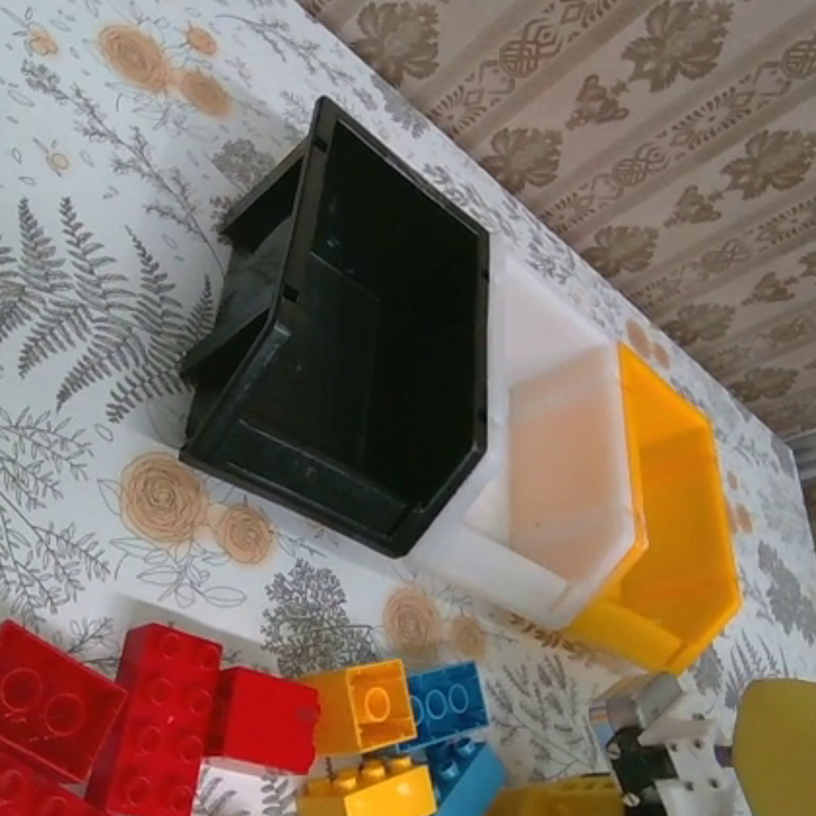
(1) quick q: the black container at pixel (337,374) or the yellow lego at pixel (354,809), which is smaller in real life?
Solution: the yellow lego
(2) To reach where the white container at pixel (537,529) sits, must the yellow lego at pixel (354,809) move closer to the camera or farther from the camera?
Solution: farther
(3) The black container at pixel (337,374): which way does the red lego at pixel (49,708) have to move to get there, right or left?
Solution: right
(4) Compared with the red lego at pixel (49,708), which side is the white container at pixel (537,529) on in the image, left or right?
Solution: right
